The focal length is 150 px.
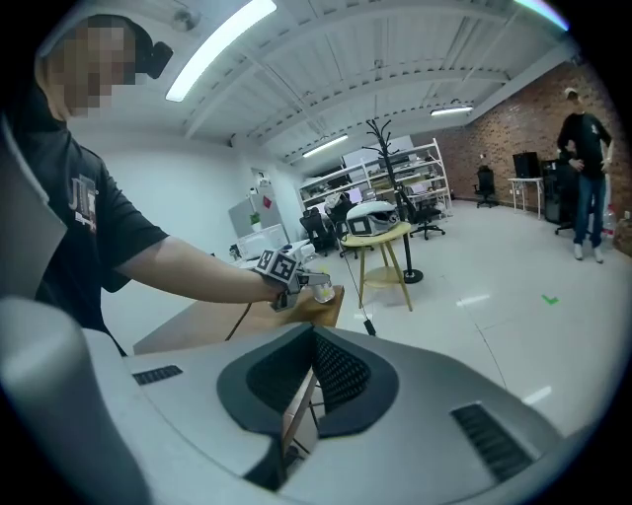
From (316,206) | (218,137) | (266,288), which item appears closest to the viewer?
(266,288)

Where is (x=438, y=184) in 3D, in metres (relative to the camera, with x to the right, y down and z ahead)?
(3.192, -1.699, 3.024)

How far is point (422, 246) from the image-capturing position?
2.17 metres

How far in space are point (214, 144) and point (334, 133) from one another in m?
2.93

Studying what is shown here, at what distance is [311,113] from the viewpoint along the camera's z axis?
208.1cm

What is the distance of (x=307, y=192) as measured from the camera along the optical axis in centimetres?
420.5

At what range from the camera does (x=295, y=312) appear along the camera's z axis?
0.45 meters

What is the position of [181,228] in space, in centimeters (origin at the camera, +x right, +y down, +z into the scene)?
(-155.2, -25.5, 136.7)

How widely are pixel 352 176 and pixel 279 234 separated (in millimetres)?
3804

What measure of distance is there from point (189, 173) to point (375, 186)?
3809 mm

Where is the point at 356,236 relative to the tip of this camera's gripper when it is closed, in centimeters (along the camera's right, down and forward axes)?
(35.3, -17.2, 111.3)

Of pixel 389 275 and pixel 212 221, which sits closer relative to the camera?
pixel 389 275

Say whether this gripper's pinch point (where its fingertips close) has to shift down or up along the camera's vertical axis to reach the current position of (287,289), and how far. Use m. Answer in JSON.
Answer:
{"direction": "down", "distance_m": 0.044}

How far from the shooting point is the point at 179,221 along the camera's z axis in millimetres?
1351

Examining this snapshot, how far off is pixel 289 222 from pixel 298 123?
2116 millimetres

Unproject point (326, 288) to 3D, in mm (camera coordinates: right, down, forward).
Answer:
(33, 116, 444)

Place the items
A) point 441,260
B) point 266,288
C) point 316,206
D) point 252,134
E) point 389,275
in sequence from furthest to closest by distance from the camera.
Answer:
point 316,206 → point 252,134 → point 441,260 → point 389,275 → point 266,288

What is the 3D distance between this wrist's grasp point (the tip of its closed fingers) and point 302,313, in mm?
358

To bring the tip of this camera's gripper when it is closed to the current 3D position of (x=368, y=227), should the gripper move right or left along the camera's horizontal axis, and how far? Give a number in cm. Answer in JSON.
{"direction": "right", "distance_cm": 40.2}

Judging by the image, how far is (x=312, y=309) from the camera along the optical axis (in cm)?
44.0

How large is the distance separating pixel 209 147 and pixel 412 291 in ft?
11.21

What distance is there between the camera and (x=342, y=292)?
48.2 centimetres

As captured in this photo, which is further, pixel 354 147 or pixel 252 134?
pixel 354 147

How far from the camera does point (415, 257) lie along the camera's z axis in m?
1.94

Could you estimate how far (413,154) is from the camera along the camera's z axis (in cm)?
323.4

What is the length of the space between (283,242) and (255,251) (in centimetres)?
30.5

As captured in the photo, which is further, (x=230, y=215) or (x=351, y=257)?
(x=351, y=257)
